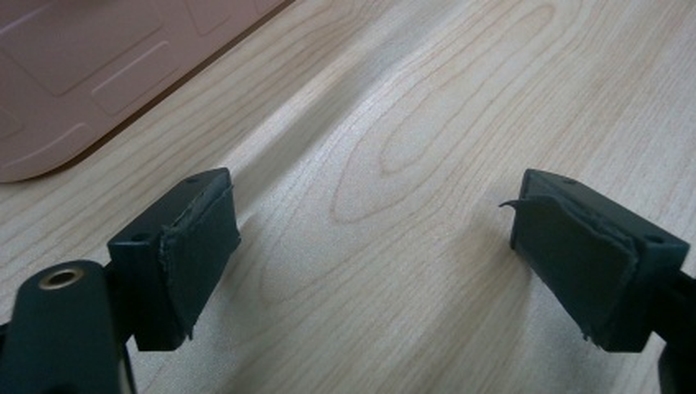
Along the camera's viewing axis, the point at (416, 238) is 0.102m out.
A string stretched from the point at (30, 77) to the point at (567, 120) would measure 0.155m.
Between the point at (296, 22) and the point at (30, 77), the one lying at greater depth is the point at (296, 22).
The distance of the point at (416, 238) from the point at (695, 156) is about 0.097m.
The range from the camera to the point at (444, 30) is 0.137m.
